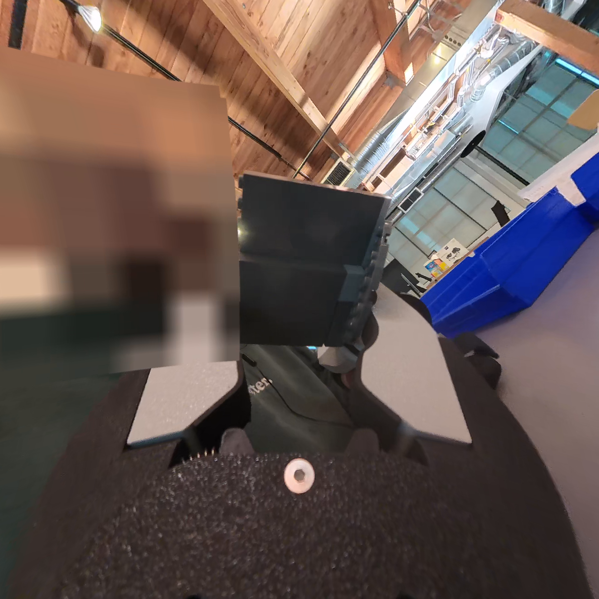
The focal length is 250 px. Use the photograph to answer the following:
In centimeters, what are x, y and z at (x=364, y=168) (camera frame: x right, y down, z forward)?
(95.1, -191.8, 367.4)

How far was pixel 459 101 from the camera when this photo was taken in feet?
14.977

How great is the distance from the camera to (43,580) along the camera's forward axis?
0.040m

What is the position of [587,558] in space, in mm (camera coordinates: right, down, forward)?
(119, 107, 104)

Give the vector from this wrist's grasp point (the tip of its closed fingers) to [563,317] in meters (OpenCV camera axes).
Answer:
(0.294, 0.029, 0.137)

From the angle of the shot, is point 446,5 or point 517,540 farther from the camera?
point 446,5

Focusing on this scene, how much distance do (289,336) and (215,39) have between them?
3.109m

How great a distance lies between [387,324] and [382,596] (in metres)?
0.071

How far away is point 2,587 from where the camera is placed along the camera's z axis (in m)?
0.119

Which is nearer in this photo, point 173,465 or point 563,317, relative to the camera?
point 173,465

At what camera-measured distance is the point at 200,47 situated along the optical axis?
7.014 feet

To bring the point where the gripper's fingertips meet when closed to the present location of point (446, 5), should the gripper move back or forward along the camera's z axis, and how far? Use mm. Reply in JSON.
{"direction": "forward", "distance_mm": 3138}

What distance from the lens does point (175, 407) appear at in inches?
2.59

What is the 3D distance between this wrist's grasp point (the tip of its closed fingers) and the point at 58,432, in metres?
0.196

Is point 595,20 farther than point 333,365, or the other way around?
point 595,20

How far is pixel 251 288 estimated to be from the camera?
0.115m

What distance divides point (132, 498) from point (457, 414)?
0.076 metres

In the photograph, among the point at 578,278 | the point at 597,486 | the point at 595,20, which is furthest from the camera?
the point at 595,20

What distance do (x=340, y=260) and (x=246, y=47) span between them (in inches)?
115.23

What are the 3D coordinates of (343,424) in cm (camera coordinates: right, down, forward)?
(4.9, 13.9, 28.0)

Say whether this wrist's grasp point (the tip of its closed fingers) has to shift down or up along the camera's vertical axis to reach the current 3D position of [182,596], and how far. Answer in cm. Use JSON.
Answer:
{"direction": "down", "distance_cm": 5.2}

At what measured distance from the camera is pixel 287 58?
2.636m

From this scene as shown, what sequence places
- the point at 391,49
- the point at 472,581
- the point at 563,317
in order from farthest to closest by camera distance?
the point at 391,49, the point at 563,317, the point at 472,581

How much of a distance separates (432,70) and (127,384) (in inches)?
179.00

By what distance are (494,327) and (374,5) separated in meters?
4.043

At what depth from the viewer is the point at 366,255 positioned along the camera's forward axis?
0.114 meters

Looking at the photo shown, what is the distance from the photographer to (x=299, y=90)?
2559 mm
